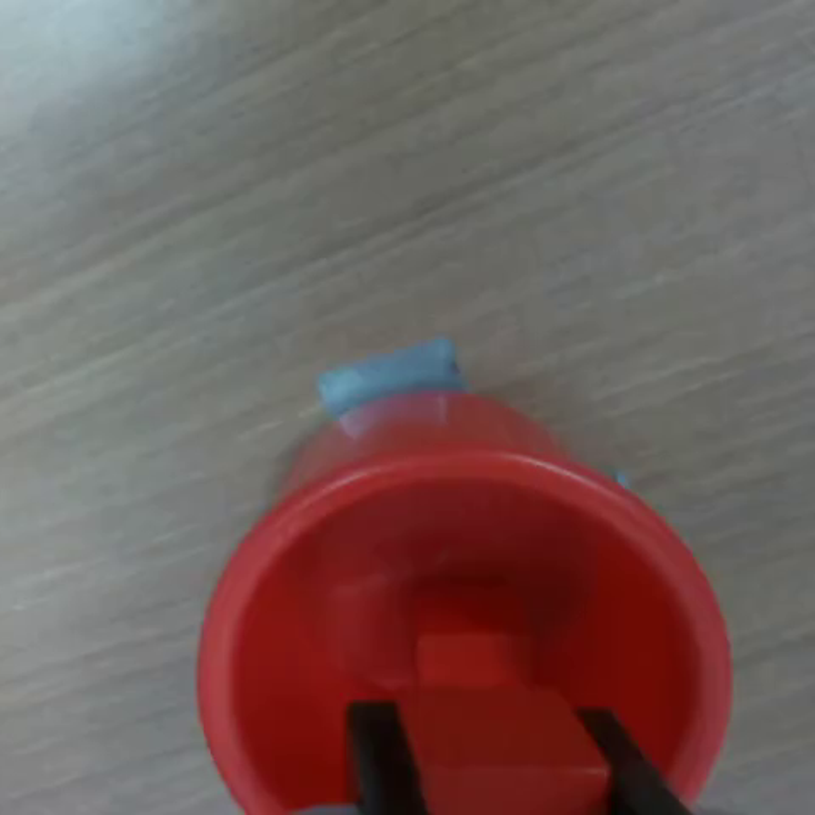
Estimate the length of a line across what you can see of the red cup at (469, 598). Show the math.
True size ~ 8.7 cm
Edges: (210, 607), (710, 591)
Apparent size = sqrt((710 - 210)**2 + (607 - 591)**2) = 500 px
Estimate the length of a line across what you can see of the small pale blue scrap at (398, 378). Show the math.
True size ~ 3.3 cm
Edges: (323, 400), (455, 363)
Apparent size = sqrt((455 - 323)**2 + (400 - 363)**2) = 137 px
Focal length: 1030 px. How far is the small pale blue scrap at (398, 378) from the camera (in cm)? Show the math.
Distance from the camera = focal length * true size / apparent size = 1030 * 3.3 / 137 = 24.8 cm
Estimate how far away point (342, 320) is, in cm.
24.7
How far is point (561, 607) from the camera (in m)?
0.25
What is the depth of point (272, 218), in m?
0.24
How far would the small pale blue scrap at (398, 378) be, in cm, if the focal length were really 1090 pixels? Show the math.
Distance from the camera = focal length * true size / apparent size = 1090 * 3.3 / 137 = 26.3 cm
